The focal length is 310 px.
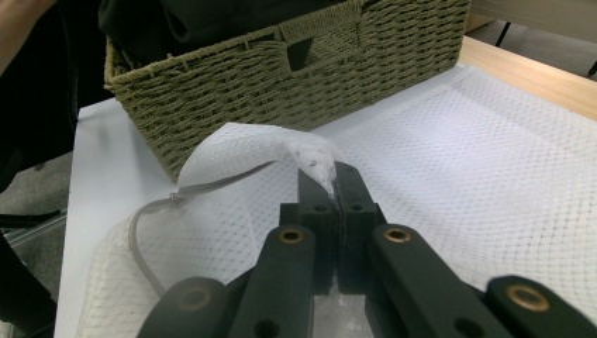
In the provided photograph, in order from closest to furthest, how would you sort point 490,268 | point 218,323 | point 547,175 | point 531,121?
point 218,323
point 490,268
point 547,175
point 531,121

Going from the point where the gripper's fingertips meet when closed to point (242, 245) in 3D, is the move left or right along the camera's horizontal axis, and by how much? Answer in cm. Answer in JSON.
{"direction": "left", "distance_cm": 5.3}

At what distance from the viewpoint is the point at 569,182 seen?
9.77 inches

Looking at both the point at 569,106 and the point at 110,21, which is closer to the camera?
the point at 110,21

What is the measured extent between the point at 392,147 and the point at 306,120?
3.77 inches

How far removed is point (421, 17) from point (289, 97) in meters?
0.164

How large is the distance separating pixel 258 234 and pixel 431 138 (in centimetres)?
19.5

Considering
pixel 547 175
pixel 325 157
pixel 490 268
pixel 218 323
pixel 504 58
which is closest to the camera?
pixel 218 323

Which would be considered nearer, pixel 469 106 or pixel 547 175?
pixel 547 175

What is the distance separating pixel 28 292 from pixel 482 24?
203.1 centimetres

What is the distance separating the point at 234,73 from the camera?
27.4 cm

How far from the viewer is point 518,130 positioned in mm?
294

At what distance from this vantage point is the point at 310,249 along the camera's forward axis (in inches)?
2.73

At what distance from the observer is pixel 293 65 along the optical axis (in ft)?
0.991

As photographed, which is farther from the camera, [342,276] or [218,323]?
[342,276]

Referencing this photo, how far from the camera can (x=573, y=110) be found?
32.2 centimetres

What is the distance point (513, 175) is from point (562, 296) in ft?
0.337

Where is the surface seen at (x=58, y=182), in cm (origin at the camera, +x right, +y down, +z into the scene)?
(-117.2, 6.3, 148.5)

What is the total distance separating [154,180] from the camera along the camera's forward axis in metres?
0.335

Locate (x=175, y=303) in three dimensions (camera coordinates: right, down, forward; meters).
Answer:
(-0.022, 0.024, 0.055)

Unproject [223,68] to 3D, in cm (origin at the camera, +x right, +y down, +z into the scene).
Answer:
(-6.5, -8.9, 26.7)

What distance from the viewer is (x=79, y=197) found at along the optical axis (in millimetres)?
336

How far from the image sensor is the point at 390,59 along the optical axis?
1.098 ft

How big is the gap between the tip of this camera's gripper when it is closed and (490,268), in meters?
0.174

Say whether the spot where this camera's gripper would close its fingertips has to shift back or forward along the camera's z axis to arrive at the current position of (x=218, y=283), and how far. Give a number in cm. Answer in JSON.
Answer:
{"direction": "back", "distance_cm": 5.3}

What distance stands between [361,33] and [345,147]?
11.4 cm

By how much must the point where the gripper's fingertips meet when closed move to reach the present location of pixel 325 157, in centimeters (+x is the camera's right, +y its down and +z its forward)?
(0.2, -1.3, 0.8)
